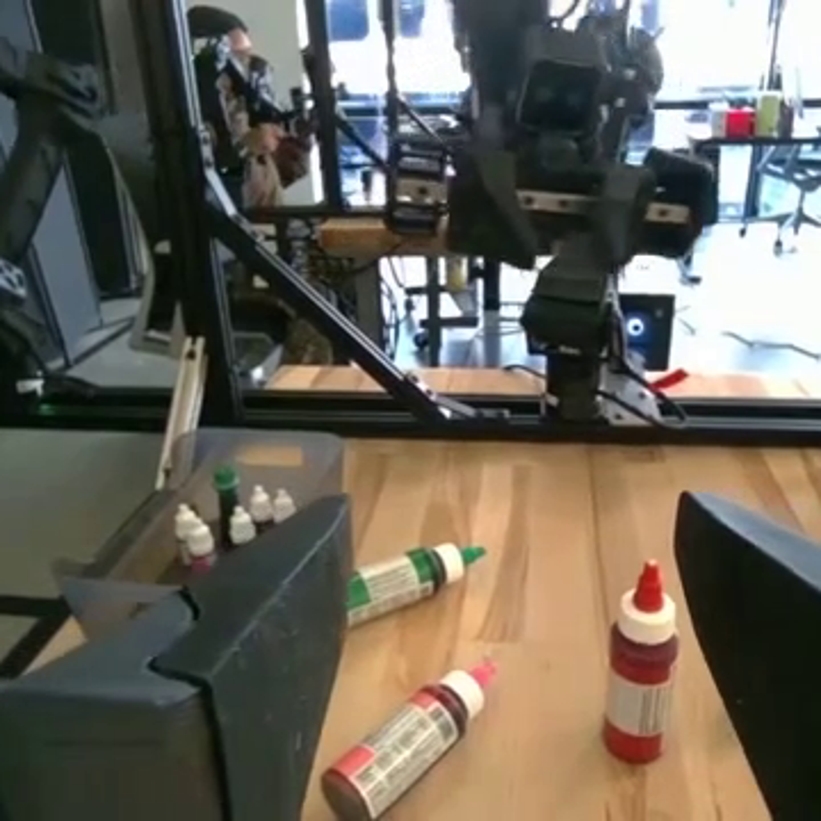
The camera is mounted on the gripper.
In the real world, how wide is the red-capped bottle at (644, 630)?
0.031 m
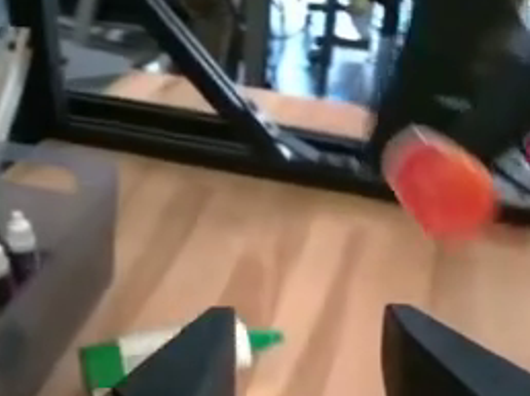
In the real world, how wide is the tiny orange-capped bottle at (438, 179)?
0.020 m
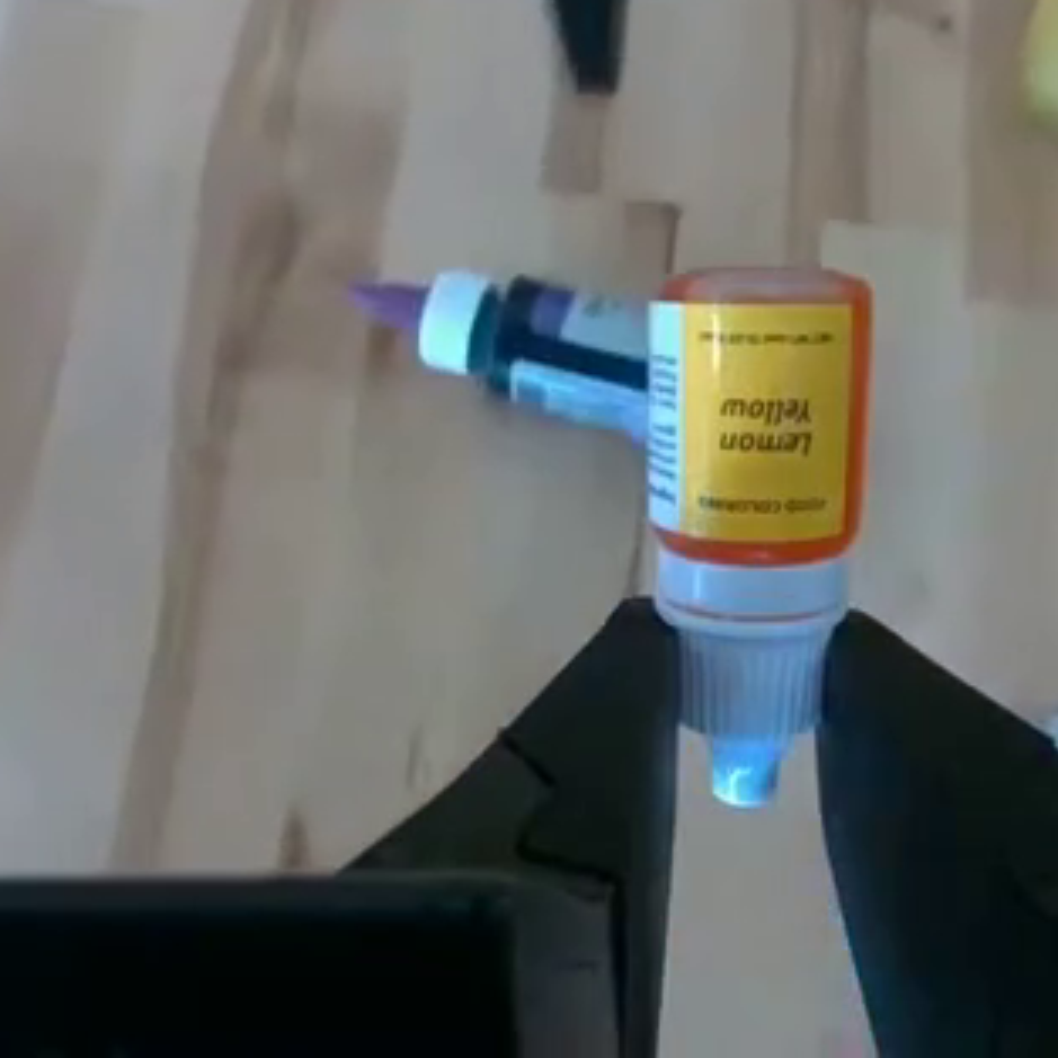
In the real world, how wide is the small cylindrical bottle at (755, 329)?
0.016 m
